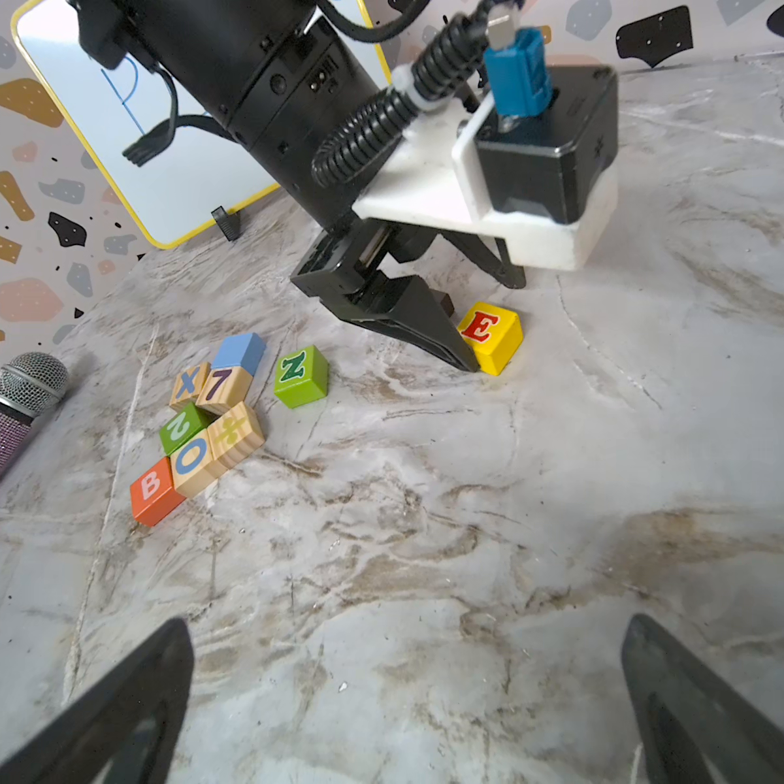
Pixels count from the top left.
**The block at <489, 328>: how wide, in meters?**
0.033

**What's the z-distance of the block at <489, 328> from the camera, in meters?**
0.236

**What's the depth of the cube at <153, 496> in this frame, in meters?**
0.274

